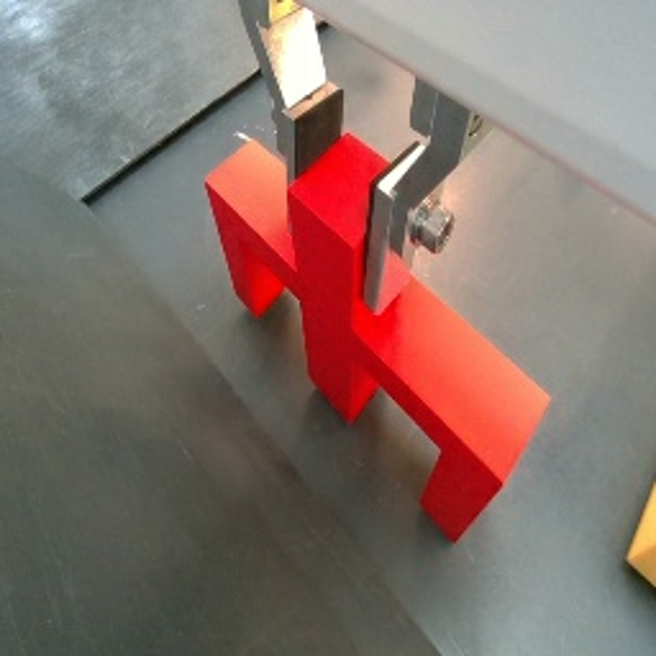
Input: Would you say the spot at column 32, row 134 or the spot at column 285, row 536 is farther from the camera? Reply in plain English.
Output: The spot at column 32, row 134, by depth.
Input: need distance the spot at column 32, row 134 to the spot at column 503, row 239
A rough figure will do. Reply in plain English.
Output: Around 33 cm, point to point.
Input: Depth to the spot at column 162, row 313, please. A rough figure will do. Reply in plain English.
Output: Roughly 23 cm.
Input: i need the depth for the spot at column 503, row 239
A rough figure will do. Reply in plain English.
Output: That's 26 cm.
Input: For this image, determine the depth of the spot at column 429, row 483. A rough figure will do. Reply in plain English.
Output: Looks like 19 cm.
Input: between the spot at column 629, row 606 and the spot at column 208, row 629 which is further from camera
Reply in plain English.
Output: The spot at column 629, row 606 is the more distant one.
